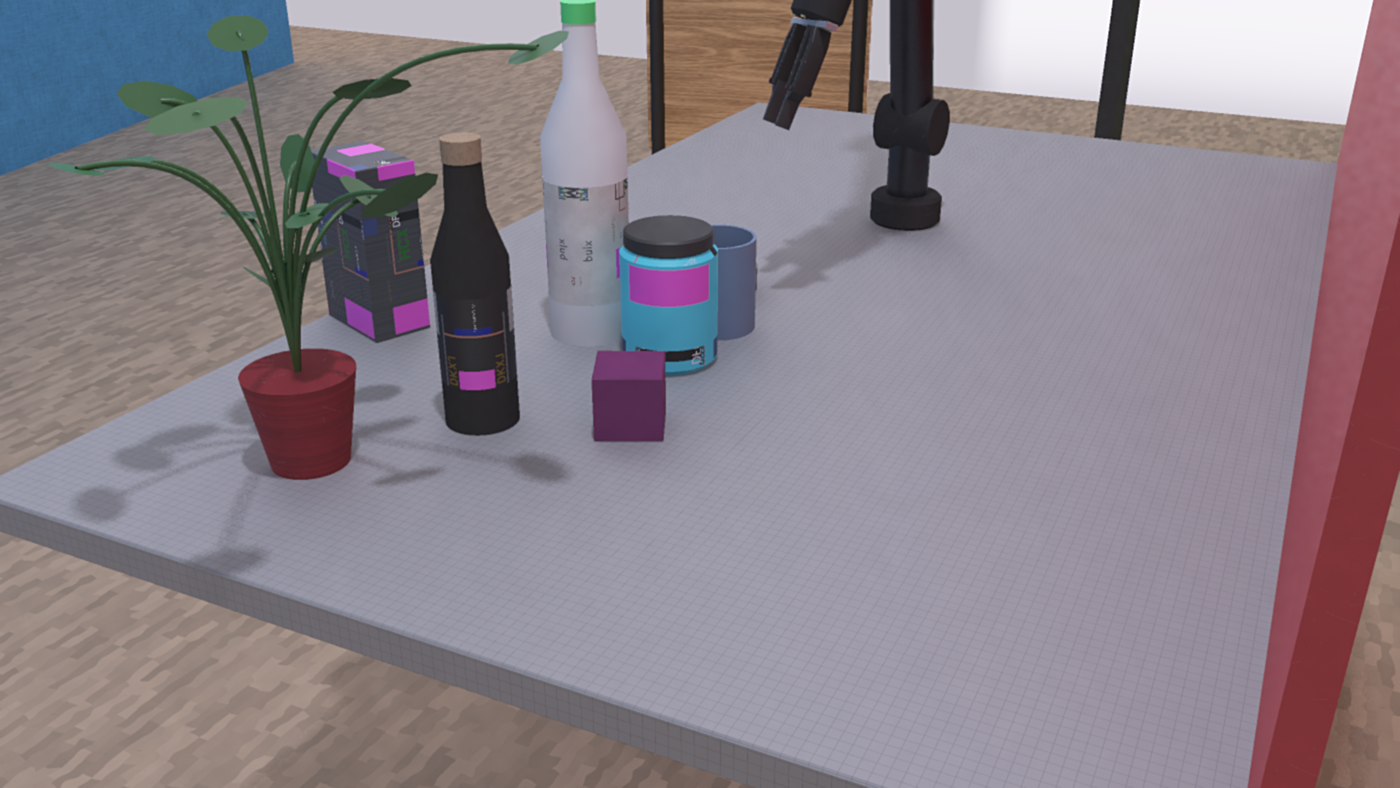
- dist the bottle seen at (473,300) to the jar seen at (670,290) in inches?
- 7.3 inches
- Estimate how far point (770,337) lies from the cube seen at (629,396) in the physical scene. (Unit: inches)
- 9.7 inches
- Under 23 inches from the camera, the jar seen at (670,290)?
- No
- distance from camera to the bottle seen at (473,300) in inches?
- 37.8 inches
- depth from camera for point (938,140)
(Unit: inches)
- 57.2 inches
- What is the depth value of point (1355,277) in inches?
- 25.1 inches
